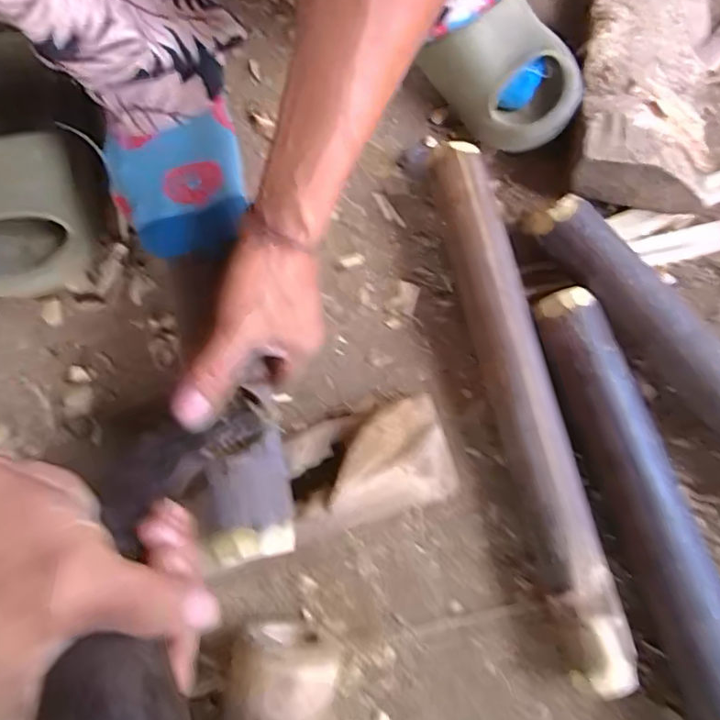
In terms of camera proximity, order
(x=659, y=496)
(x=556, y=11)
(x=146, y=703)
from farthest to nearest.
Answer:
(x=556, y=11) > (x=659, y=496) > (x=146, y=703)

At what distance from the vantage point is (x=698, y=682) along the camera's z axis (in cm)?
34.5

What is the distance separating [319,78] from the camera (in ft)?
0.920

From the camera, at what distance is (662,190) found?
1.312 feet

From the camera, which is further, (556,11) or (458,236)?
(556,11)

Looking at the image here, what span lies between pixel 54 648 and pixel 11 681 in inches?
0.61

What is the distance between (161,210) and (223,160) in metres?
0.051

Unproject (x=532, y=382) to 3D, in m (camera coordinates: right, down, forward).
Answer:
(0.120, 0.015, 0.386)

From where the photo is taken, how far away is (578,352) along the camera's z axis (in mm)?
383

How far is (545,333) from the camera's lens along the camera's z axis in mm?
400

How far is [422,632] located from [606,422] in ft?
0.613

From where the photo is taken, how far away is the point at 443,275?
17.89 inches

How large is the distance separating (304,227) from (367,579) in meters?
0.242

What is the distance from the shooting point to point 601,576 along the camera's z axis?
36.3cm

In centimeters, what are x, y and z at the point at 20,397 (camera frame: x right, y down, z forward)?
(-24.8, 2.6, 45.6)

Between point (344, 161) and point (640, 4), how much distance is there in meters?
0.351

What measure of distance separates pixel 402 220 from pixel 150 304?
20.8cm

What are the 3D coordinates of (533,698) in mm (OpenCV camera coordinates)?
(115, 221, 382)

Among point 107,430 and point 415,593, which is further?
point 107,430

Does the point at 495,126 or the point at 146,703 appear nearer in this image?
the point at 146,703

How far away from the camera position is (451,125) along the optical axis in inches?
18.93

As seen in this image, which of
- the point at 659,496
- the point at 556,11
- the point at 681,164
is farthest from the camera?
the point at 556,11

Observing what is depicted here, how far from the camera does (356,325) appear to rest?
0.449 m
